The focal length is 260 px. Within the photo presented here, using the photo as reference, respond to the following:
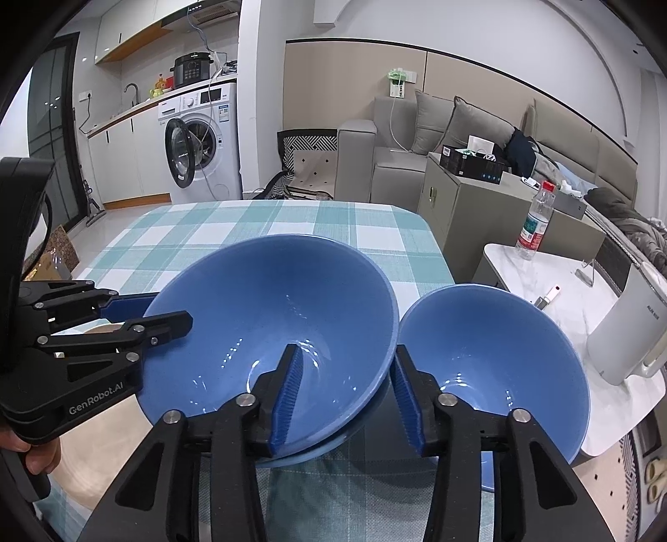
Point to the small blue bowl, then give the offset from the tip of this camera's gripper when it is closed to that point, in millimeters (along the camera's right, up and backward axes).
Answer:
(491,355), offset (134, -25, -74)

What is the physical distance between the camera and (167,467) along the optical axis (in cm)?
4.2

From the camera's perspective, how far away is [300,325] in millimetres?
199

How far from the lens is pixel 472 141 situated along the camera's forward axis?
0.758 m

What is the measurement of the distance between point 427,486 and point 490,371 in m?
0.117

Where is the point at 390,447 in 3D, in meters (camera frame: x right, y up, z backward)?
(0.036, -0.128, -0.176)

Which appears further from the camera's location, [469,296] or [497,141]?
[497,141]

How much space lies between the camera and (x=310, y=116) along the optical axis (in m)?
1.616

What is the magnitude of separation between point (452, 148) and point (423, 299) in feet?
2.207

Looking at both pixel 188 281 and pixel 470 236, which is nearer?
pixel 188 281

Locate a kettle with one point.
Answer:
(625, 333)

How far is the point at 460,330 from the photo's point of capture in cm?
20.7

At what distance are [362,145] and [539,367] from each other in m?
1.176

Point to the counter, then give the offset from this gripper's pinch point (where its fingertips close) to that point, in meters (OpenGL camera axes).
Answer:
(251, 225), offset (-0.172, 0.151, -0.302)

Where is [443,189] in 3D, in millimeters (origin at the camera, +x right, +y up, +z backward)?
(317, 321, -741)

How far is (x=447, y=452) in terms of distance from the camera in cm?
5.3

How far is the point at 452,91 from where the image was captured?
134.6cm

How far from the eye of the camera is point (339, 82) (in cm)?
140.7

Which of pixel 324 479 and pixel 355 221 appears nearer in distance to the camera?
pixel 324 479

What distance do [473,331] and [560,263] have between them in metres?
0.700
